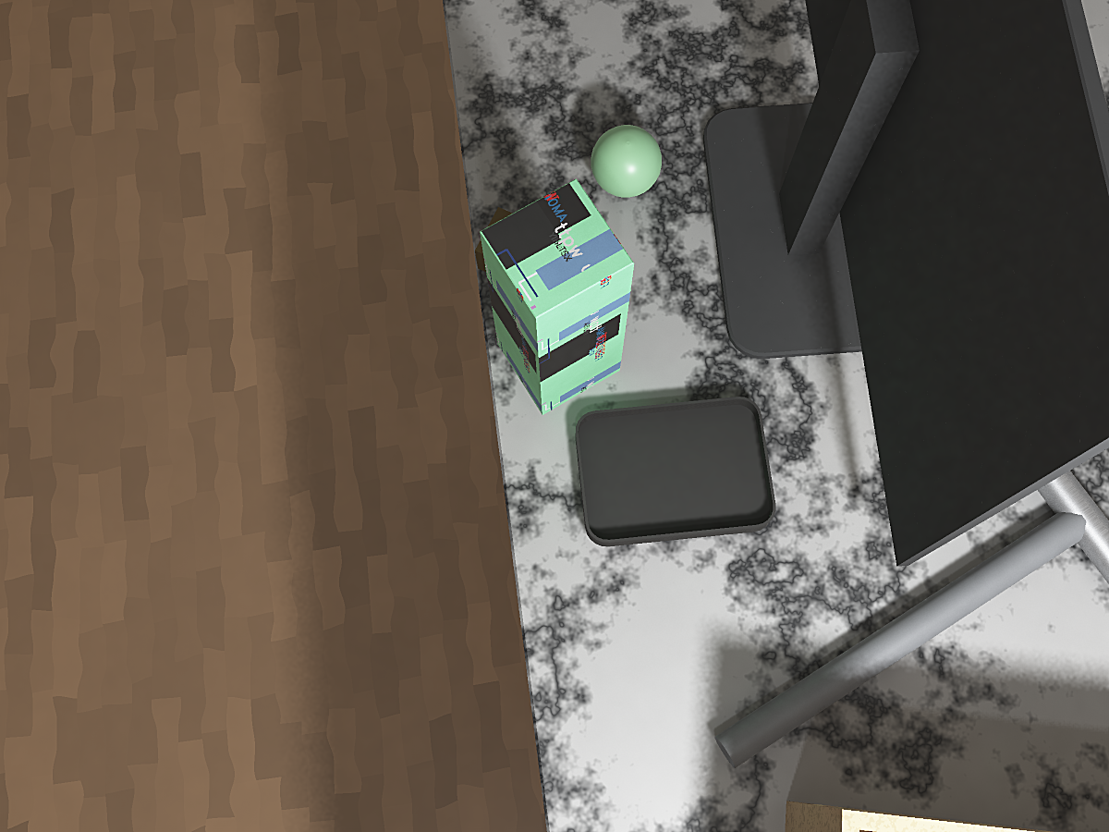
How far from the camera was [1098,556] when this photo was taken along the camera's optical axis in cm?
82.8

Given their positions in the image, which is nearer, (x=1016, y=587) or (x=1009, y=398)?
(x=1009, y=398)

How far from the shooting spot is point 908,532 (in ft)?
2.429

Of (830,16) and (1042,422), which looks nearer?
(1042,422)

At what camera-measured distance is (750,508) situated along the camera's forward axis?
85.8 cm

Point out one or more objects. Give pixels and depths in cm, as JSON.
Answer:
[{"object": "box", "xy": [558, 294], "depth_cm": 69.7}, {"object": "monitor", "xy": [934, 242], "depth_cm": 65.5}]

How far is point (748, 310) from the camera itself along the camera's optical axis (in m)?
0.898

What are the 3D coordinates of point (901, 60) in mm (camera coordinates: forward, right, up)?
(661, 201, 205)

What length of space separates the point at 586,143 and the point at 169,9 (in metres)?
1.274

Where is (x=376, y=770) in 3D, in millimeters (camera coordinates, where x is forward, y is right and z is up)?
(1568, -244, -486)

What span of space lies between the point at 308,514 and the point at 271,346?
0.272m

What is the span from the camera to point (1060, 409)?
20.16 inches

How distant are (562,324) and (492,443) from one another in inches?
38.78

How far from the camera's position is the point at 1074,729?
31.97 inches

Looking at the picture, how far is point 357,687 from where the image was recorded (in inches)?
63.01

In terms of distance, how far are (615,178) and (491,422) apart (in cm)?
85.1

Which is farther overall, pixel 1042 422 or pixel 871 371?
pixel 871 371

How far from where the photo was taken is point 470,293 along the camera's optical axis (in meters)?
1.773
